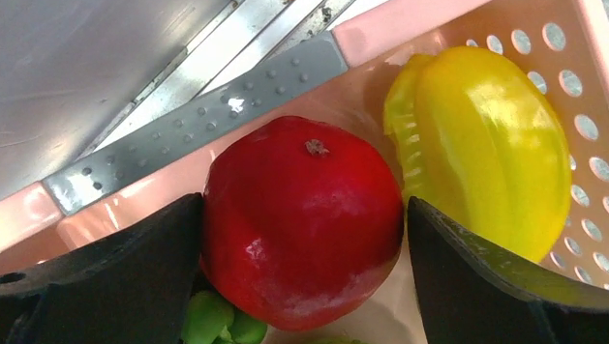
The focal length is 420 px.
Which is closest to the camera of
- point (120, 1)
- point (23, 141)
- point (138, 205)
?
point (120, 1)

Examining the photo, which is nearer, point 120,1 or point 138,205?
point 120,1

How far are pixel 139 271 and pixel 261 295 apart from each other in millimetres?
36

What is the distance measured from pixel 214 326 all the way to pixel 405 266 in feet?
0.330

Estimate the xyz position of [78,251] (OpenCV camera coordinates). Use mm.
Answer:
(-51, 18, 97)

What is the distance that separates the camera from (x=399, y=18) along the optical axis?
0.368ft

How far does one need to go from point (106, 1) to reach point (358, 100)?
4.48 inches

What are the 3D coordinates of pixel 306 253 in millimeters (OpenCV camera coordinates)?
(1, 22, 116)

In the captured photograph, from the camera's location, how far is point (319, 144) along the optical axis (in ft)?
0.420

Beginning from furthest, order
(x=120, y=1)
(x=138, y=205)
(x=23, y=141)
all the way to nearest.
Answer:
(x=138, y=205) > (x=23, y=141) > (x=120, y=1)

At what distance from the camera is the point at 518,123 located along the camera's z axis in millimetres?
143

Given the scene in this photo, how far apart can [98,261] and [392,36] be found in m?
0.090

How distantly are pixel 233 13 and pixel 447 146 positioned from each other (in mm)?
119

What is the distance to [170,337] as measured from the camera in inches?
4.67

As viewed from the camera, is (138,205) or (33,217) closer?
(33,217)

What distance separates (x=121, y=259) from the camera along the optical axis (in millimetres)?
90

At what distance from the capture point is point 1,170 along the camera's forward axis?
0.141 metres

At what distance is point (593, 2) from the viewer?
0.390 ft

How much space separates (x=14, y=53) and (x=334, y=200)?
0.082 meters

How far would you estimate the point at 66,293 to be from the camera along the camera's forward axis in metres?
0.071

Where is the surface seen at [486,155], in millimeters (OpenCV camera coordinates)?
(64, -6, 143)

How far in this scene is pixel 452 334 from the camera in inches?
3.80

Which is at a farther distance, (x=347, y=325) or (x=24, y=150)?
(x=347, y=325)
